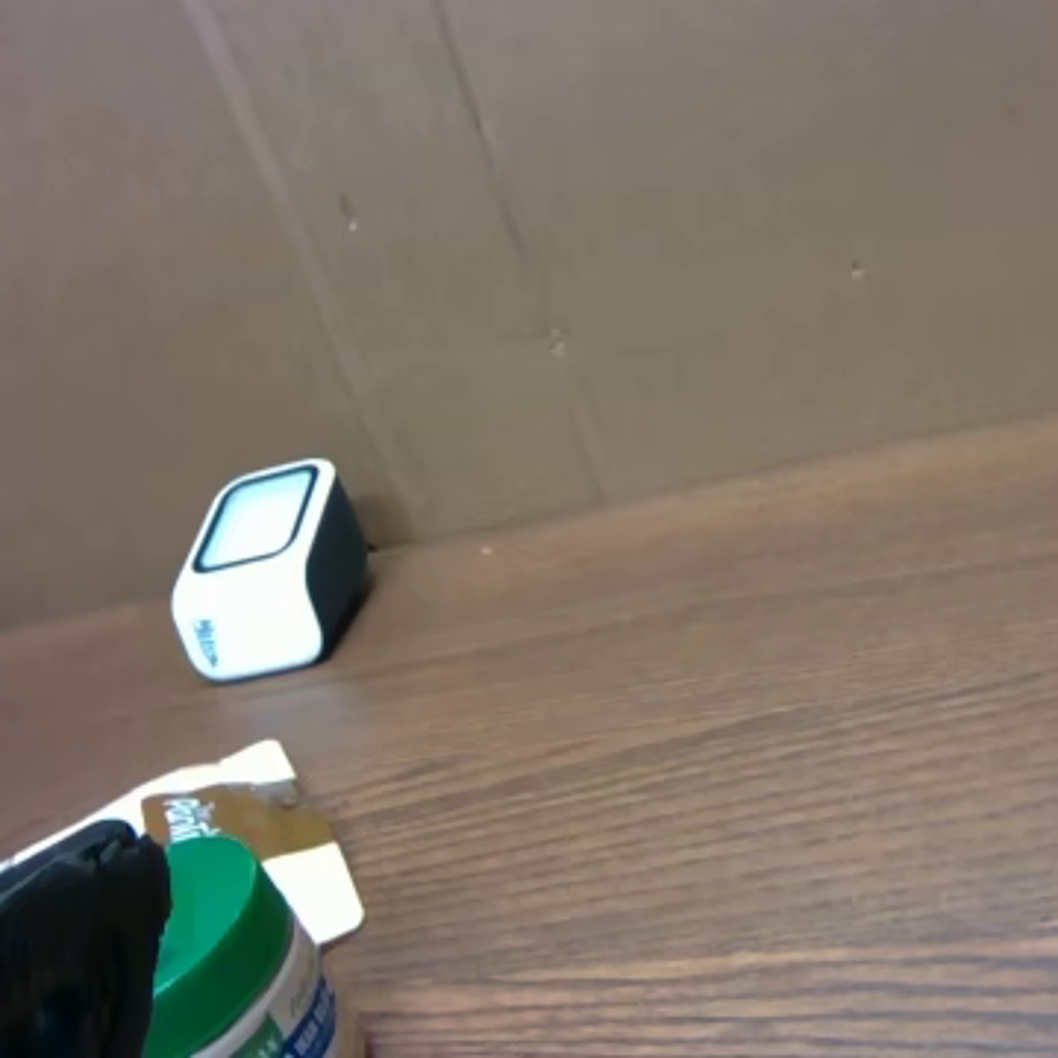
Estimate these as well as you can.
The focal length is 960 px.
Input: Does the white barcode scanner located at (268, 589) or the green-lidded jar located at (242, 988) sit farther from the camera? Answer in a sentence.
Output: The white barcode scanner is deeper.
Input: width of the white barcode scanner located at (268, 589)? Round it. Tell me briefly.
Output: Maybe 12 centimeters.
